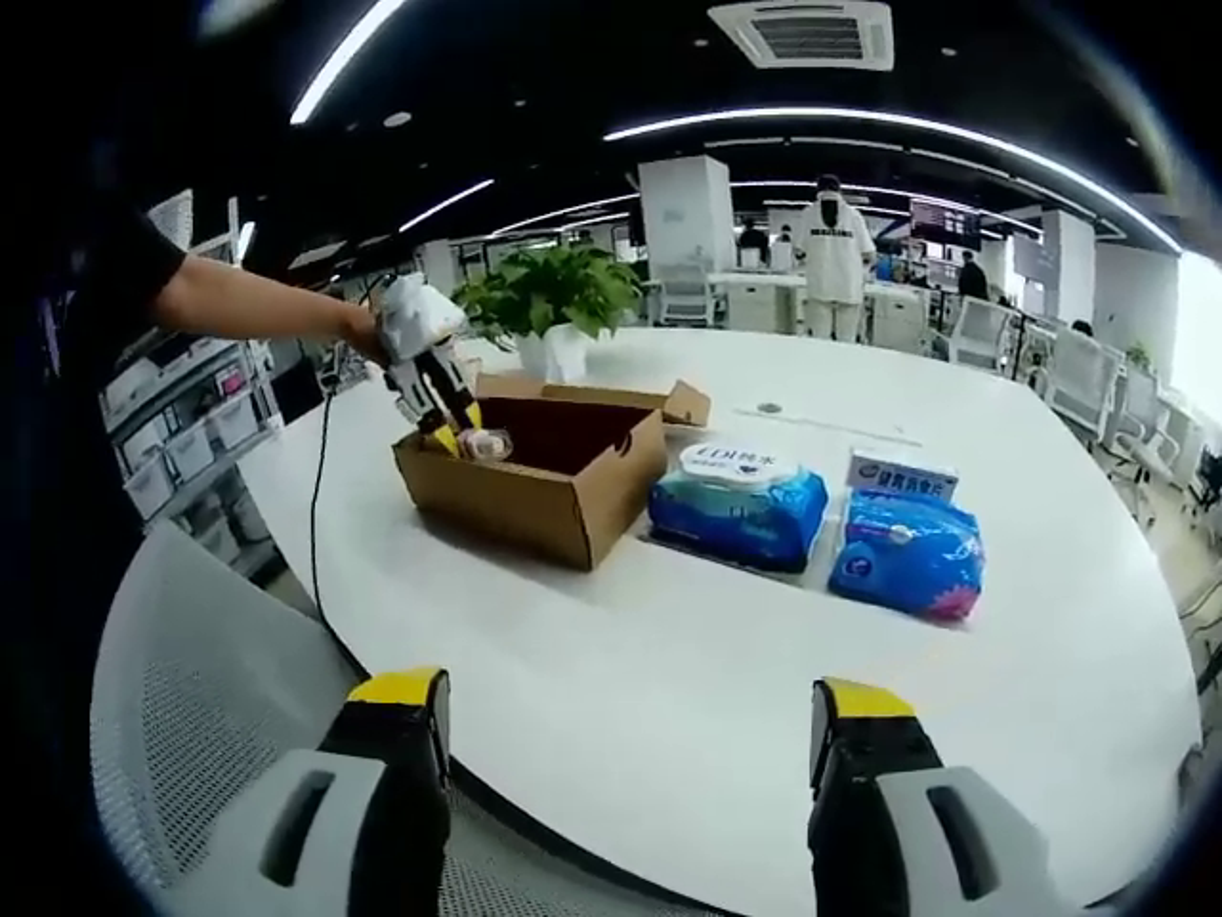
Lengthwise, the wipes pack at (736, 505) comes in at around 5.8 inches.
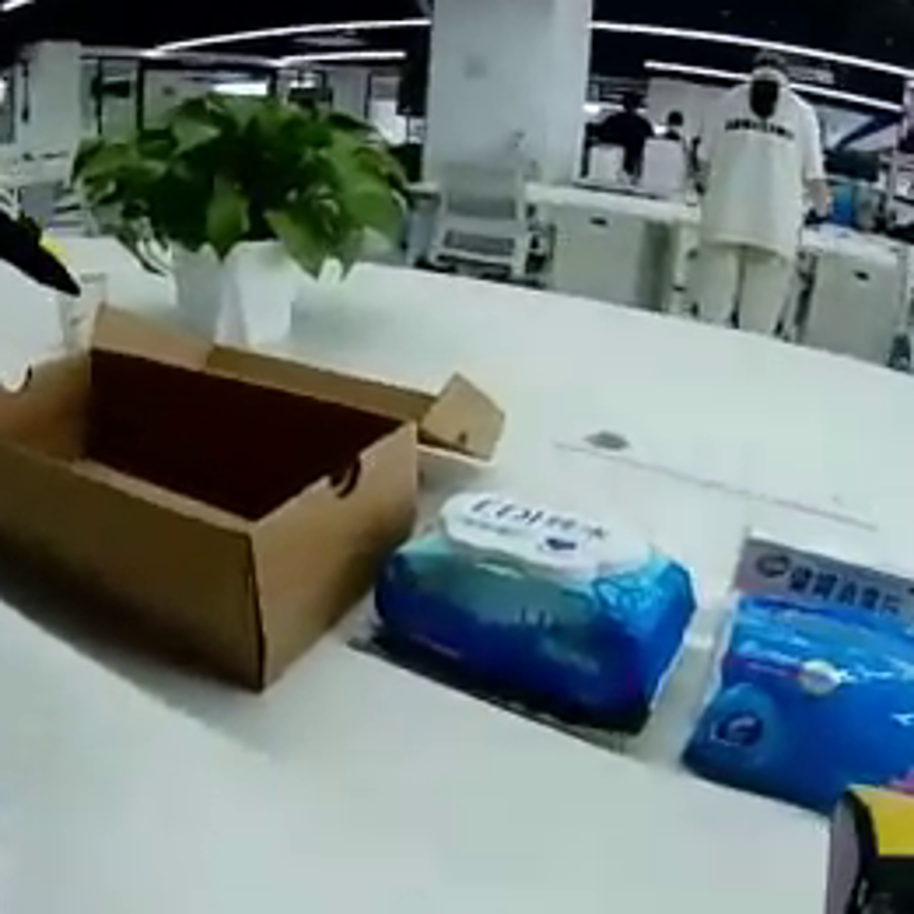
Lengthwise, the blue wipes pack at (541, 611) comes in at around 5.8 inches.
